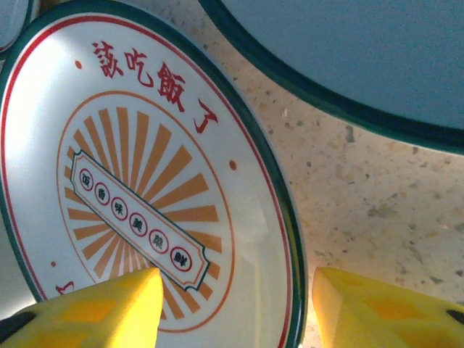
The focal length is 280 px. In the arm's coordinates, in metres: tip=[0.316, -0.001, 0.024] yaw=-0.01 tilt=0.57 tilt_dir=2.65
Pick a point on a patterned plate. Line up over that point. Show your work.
Patterned plate: at (139, 164)
Where the gripper would land: (248, 270)
Offset right in the image ≈ -0.050 m
Offset up in the image ≈ 0.034 m
Image right, in the arm's axes = (cos(yaw), sin(yaw)) = (cos(-0.01), sin(-0.01)) = (1.000, -0.010)
Image up, in the arm's axes = (-sin(yaw), cos(yaw)) = (0.010, 1.000)
Move = offset right × image right + offset up × image up = -0.050 × (1.000, -0.010) + 0.034 × (0.010, 1.000) = (-0.050, 0.035) m
New position = tip + move = (0.316, -0.001) + (-0.050, 0.035) = (0.266, 0.034) m
Distance to move = √((-0.050)² + 0.035²) = 0.061 m
Lined up already (within 0.02 m)? 0.061 ≥ 0.02, so no
